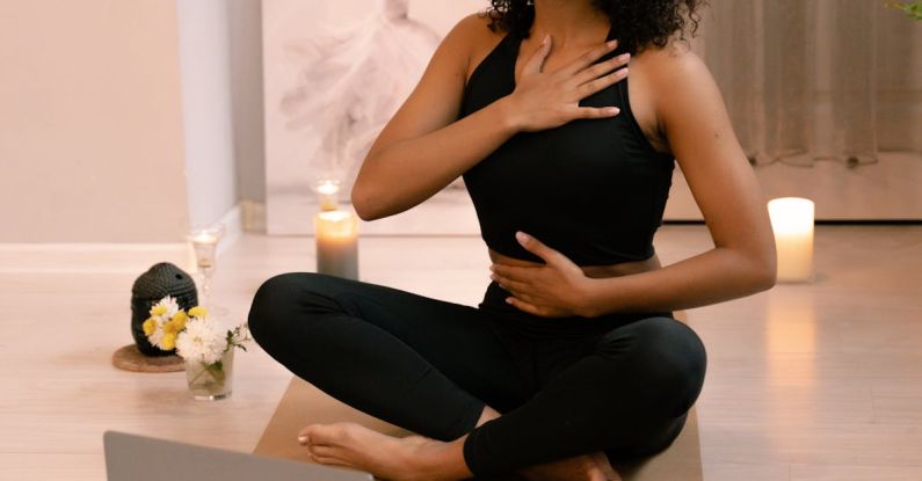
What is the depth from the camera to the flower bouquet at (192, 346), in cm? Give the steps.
Edge pixels: (142, 328), (233, 366)
Physical span parallel to the image plane ≈ 17.7 cm
Span in pixels = √((233 - 142)² + (366 - 328)²) = 99 px
Focal length ≈ 1350 px
Distance = focal length × physical span / span in pixels = 1350 × 17.7 / 99 = 241.4 cm
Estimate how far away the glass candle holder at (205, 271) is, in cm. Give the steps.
Edge pixels: (214, 224), (201, 305)
Physical span parallel to the image plane ≈ 17.5 cm
Span in pixels = √((214 - 201)² + (305 - 224)²) = 82 px
Distance = focal length × physical span / span in pixels = 1350 × 17.5 / 82 = 288.1 cm
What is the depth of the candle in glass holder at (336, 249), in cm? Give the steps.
Edge pixels: (337, 209), (338, 277)
Physical span parallel to the image plane ≈ 15.9 cm
Span in pixels = √((338 - 337)² + (277 - 209)²) = 68 px
Distance = focal length × physical span / span in pixels = 1350 × 15.9 / 68 = 315.7 cm
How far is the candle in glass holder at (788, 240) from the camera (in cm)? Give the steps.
Edge pixels: (791, 196), (791, 282)
Physical span parallel to the image plane ≈ 20.1 cm
Span in pixels = 282 - 196 = 86 px
Distance = focal length × physical span / span in pixels = 1350 × 20.1 / 86 = 315.5 cm
